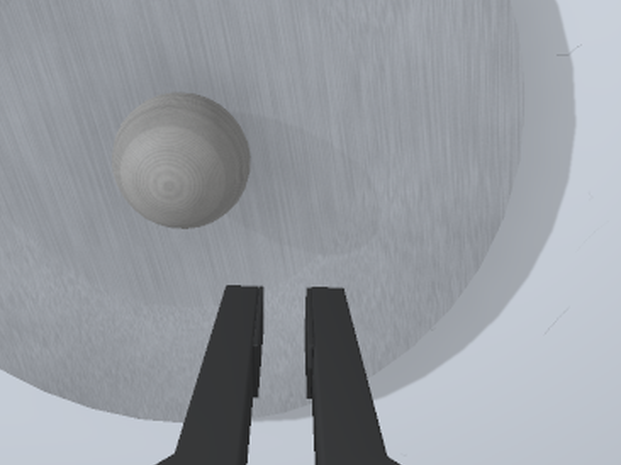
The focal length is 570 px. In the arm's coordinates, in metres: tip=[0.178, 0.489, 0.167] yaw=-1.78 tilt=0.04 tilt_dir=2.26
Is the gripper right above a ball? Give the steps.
Ball: at (180, 160)
Going straight down, the gripper lands at: (293, 156)
Gap right in the image ≈ -0.031 m
Gap up in the image ≈ 0.012 m
Image right, in the arm's axes = (cos(yaw), sin(yaw)) = (cos(-1.78), sin(-1.78)) = (-0.208, -0.978)
Image up, in the arm's axes = (-sin(yaw), cos(yaw)) = (0.978, -0.208)
Move = gap right × image right + gap up × image up = -0.031 × (-0.208, -0.978) + 0.012 × (0.978, -0.208) = (0.018, 0.028) m
Goal = tip + move = (0.178, 0.489) + (0.018, 0.028) = (0.196, 0.517) m
Distance to move = √(0.018² + 0.028²) = 0.033 m
Lined up (within 0.02 m)? 0.033 ≥ 0.02, so no
